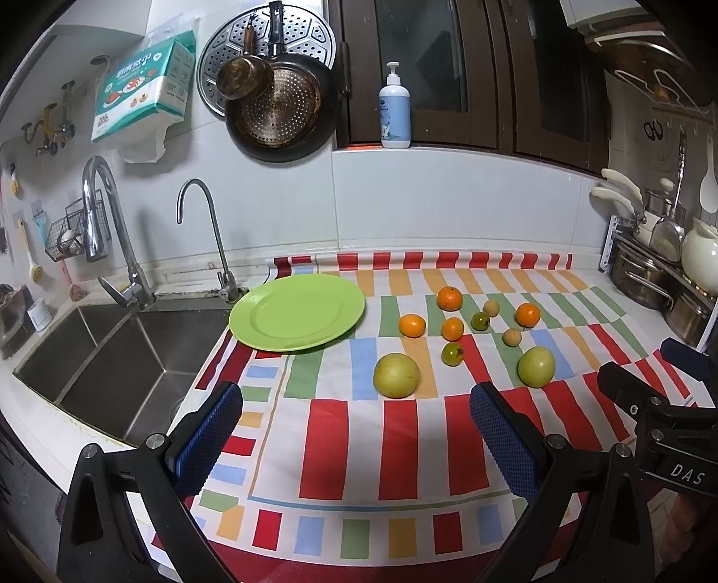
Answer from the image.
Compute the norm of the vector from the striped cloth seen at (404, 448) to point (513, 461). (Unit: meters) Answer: Roughly 0.192 m.
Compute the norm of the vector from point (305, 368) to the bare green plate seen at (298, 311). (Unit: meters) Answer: Roughly 0.133 m.
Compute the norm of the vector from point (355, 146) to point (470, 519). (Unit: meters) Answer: Roughly 0.618 m.
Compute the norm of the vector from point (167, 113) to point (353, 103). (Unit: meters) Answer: Roughly 0.381 m.
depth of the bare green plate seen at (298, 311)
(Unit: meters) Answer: Roughly 0.448 m.
